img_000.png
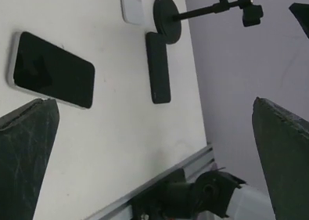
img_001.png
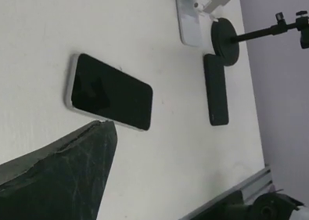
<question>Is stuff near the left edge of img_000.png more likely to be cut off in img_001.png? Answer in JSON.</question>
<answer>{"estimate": "no"}</answer>
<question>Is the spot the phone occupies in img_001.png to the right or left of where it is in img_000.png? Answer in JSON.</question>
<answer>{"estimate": "right"}</answer>
